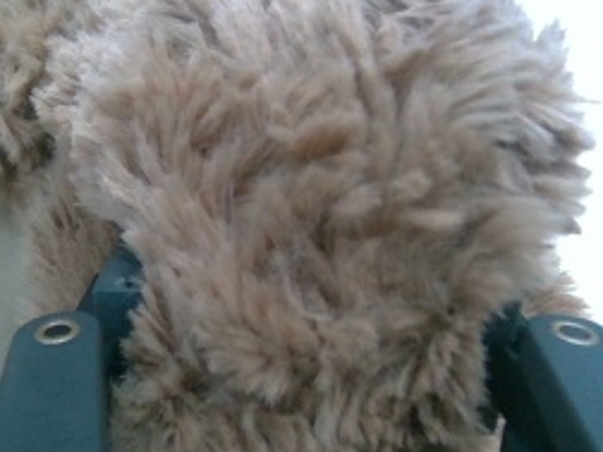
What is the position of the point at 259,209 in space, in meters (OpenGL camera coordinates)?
(-0.006, 0.003, -0.077)

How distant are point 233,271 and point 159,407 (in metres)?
0.02

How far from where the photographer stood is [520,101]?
0.08 metres

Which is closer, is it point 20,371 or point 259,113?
point 20,371

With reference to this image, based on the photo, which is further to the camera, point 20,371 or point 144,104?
point 144,104

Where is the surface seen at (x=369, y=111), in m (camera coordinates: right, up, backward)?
(0.010, 0.018, -0.081)

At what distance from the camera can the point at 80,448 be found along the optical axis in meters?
0.05

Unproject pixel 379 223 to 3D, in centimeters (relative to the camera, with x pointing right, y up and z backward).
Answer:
(1.1, 0.0, -7.8)

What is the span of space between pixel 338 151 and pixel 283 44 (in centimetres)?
2.1

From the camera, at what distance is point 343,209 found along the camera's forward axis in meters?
0.08

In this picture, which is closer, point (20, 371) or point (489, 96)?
point (20, 371)

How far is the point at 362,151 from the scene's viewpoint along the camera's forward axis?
79 millimetres

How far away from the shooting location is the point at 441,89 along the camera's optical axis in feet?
0.27

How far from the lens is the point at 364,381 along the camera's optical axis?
0.07 m

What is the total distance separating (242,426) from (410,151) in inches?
1.83

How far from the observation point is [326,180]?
3.05 inches

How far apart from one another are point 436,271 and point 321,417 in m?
0.03

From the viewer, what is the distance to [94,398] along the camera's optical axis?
2.24 inches

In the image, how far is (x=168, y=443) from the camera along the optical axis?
7.0 centimetres

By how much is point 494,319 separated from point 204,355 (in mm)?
42
